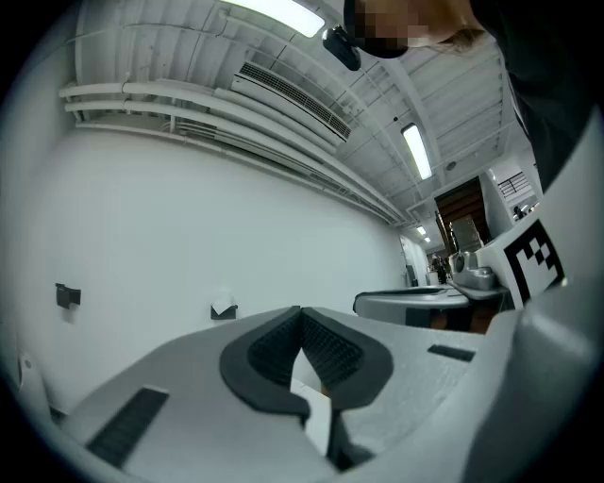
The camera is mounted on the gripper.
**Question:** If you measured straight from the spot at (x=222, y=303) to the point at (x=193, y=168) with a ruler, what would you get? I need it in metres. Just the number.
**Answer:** 1.13

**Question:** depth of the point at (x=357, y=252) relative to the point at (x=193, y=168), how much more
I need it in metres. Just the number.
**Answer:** 0.97

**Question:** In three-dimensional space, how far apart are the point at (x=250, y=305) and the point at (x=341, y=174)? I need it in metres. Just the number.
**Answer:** 1.88

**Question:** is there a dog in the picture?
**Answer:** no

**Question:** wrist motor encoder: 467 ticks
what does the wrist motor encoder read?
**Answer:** 467 ticks

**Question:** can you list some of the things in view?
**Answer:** gripper, white wall, ceiling pipes, lights, black and white marker, person

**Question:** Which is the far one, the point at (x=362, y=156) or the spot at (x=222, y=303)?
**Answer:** point at (x=362, y=156)

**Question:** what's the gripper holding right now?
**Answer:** nothing clear to see

